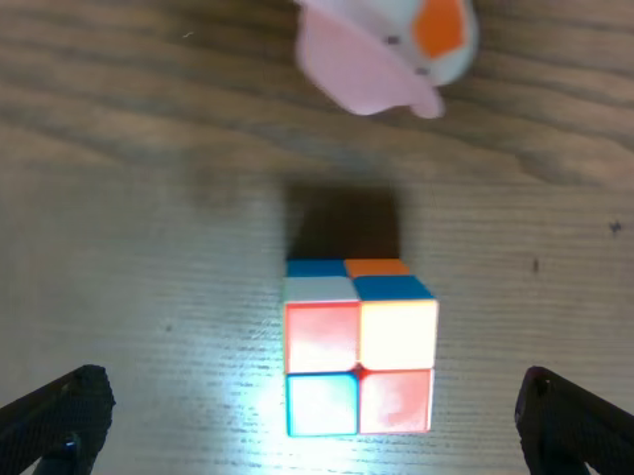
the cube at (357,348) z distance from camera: 0.139 m
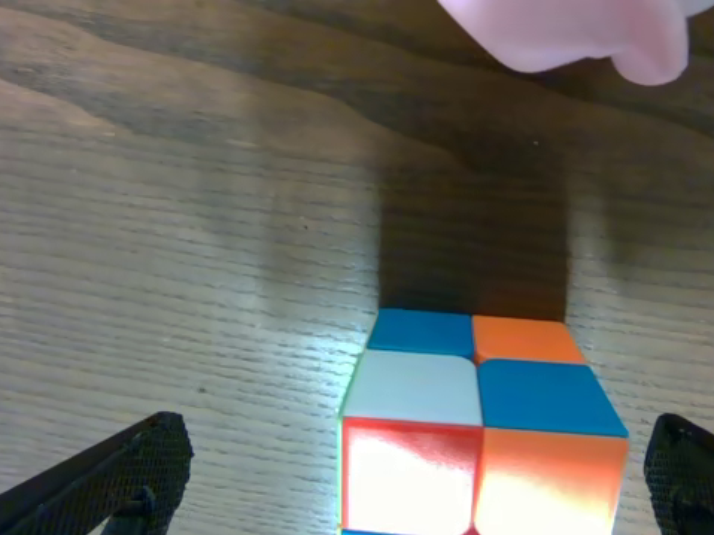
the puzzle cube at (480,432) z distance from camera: 0.080 m
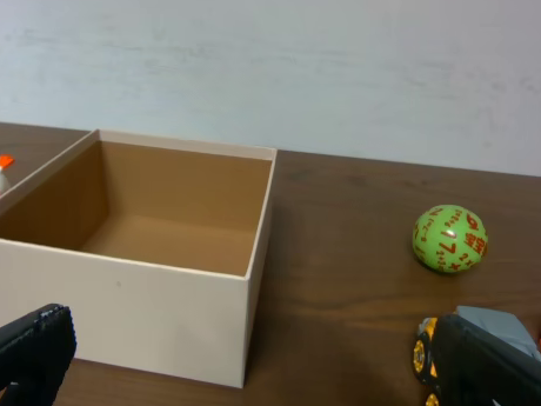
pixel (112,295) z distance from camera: 0.224 m
